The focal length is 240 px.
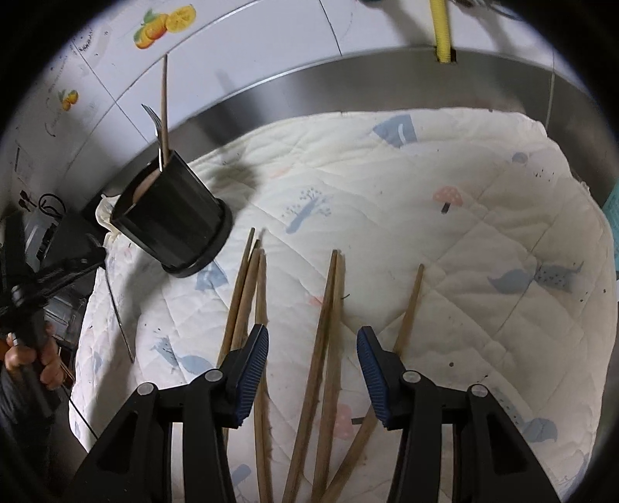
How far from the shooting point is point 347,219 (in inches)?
8.26

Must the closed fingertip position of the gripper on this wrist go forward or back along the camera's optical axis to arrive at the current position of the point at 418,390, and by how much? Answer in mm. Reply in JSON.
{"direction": "back", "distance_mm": 62}

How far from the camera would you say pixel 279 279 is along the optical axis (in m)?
0.20

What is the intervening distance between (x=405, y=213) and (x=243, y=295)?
0.16 m

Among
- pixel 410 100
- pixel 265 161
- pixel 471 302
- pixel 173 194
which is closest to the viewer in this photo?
pixel 471 302

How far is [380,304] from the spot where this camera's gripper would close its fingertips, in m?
0.06

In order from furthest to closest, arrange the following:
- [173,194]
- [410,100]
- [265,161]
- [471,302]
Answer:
[265,161]
[410,100]
[173,194]
[471,302]

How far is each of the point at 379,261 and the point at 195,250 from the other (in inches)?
7.39

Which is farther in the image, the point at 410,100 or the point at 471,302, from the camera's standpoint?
the point at 410,100

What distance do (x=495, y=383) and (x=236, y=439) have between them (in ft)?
0.63

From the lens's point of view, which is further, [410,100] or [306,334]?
[410,100]

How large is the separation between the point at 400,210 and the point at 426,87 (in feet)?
0.56

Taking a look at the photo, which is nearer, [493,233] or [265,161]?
[493,233]

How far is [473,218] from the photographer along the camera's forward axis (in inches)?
6.54

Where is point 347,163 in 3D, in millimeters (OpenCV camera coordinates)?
(41, -116, 247)

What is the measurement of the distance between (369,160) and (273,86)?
14.5 centimetres

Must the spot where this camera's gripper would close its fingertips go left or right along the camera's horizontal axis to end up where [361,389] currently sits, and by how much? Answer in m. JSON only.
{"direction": "right", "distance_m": 0.032}

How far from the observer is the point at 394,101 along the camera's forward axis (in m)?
0.22

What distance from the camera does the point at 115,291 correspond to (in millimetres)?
311

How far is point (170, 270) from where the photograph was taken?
0.25m

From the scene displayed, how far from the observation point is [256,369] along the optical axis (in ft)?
0.29

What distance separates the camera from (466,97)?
18.9 centimetres

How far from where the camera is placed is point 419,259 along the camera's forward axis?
169 millimetres

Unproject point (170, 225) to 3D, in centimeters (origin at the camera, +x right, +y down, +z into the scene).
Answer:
(-13.7, -4.0, 20.0)

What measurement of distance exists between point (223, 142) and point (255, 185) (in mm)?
87

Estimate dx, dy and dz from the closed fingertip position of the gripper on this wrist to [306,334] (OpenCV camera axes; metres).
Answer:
(-0.004, 0.013, 0.043)

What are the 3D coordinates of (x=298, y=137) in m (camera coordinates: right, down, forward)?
(-0.015, -0.157, 0.258)
